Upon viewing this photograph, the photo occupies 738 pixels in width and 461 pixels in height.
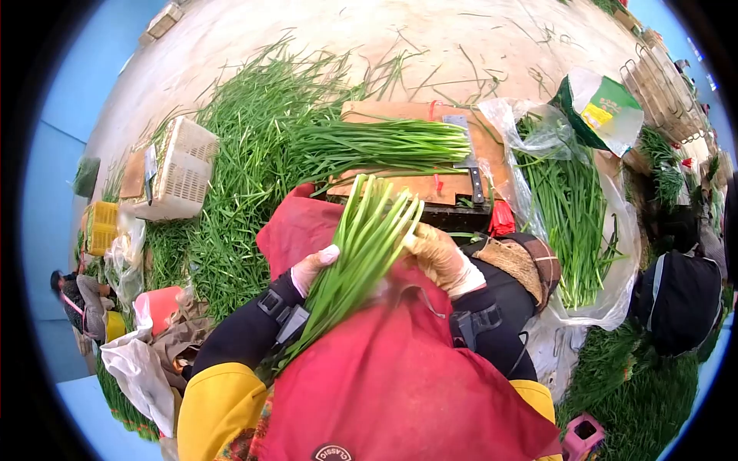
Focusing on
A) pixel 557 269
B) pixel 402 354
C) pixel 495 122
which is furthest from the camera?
pixel 495 122

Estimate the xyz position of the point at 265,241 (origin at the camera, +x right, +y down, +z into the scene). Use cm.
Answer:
(-26.0, 2.4, 47.1)

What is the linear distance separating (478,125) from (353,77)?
694 millimetres

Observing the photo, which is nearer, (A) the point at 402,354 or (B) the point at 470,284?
(A) the point at 402,354

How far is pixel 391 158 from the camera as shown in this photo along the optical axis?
0.58 metres

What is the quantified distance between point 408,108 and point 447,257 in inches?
19.83

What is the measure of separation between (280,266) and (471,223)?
0.64 meters

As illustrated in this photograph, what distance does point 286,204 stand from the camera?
0.45 meters

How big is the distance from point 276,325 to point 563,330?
46.26 inches

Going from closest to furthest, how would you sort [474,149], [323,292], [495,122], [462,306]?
[323,292], [462,306], [495,122], [474,149]

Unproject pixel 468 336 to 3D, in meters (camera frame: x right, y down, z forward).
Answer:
(0.122, 0.154, 0.302)

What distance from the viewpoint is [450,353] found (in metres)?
0.27

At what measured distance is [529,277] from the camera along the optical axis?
1.288 feet

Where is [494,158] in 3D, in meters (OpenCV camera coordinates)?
(0.313, -0.206, 0.599)

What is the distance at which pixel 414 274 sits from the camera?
0.49 metres

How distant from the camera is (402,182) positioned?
0.61m

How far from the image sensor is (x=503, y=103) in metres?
0.49

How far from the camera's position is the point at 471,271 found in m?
0.34

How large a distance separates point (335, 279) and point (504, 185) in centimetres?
49.9

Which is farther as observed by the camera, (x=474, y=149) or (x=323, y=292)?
(x=474, y=149)

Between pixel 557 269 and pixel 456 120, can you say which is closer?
pixel 557 269

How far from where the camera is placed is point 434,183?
60.5 cm

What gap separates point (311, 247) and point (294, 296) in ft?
0.36
